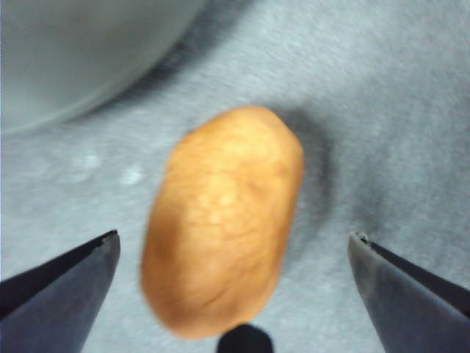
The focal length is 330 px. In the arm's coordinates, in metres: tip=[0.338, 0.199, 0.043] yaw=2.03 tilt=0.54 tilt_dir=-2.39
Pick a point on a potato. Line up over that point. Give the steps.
Potato: at (224, 216)
Spot straight below the gripper: (240, 239)
Offset right in the image ≈ -0.002 m
Offset up in the image ≈ 0.009 m
Image right, in the arm's axes = (cos(yaw), sin(yaw)) = (cos(2.03), sin(2.03)) = (-0.443, 0.896)
Image up, in the arm's axes = (-sin(yaw), cos(yaw)) = (-0.896, -0.443)
Move = offset right × image right + offset up × image up = -0.002 × (-0.443, 0.896) + 0.009 × (-0.896, -0.443) = (-0.007, -0.006) m
Goal = tip + move = (0.338, 0.199) + (-0.007, -0.006) = (0.331, 0.193) m
Length of the move = √((-0.007)² + (-0.006)²) = 0.009 m
Lined up already (within 0.02 m)? 0.009 < 0.02, so yes
